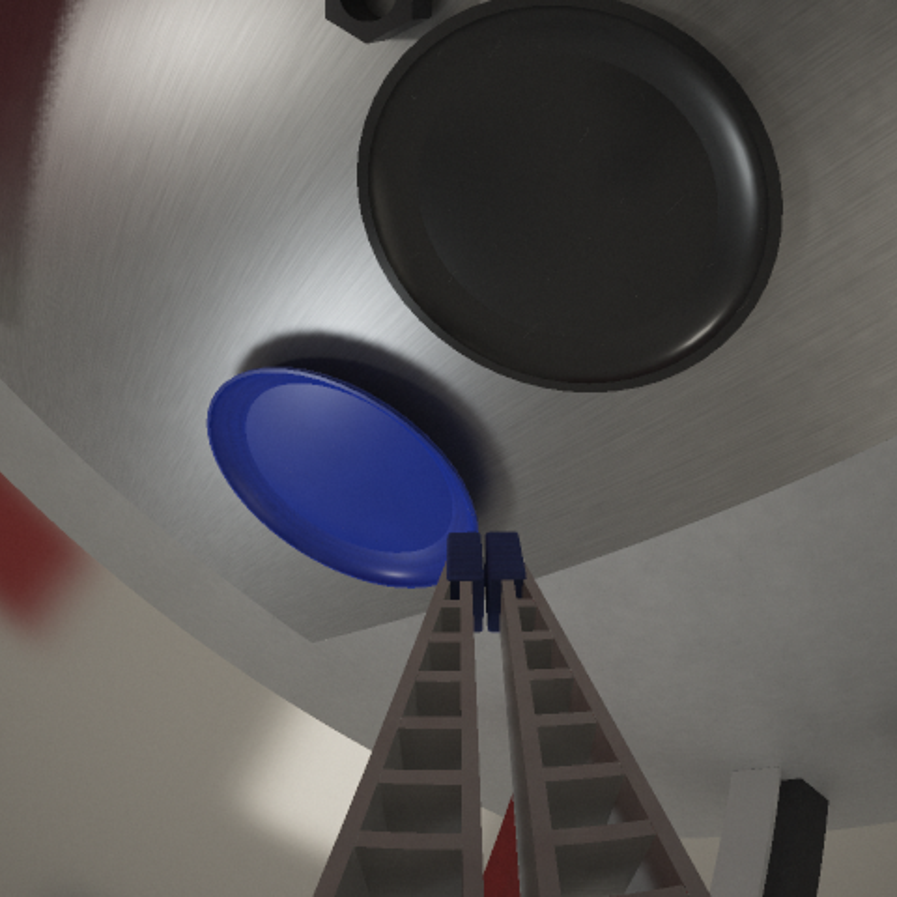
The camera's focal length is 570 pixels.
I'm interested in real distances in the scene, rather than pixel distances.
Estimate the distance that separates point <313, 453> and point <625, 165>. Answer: approx. 24.3 centimeters
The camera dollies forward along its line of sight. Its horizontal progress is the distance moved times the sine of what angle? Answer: approx. 48 deg
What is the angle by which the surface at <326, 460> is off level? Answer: approx. 0 deg
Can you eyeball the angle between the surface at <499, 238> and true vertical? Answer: approx. 90 deg
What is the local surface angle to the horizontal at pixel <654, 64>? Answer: approx. 20 deg
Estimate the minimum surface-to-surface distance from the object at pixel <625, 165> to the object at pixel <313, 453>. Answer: approx. 4.8 centimeters
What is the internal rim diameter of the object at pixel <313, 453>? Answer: approx. 18.0 centimeters
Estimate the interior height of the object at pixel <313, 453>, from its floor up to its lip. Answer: approx. 1.5 centimeters
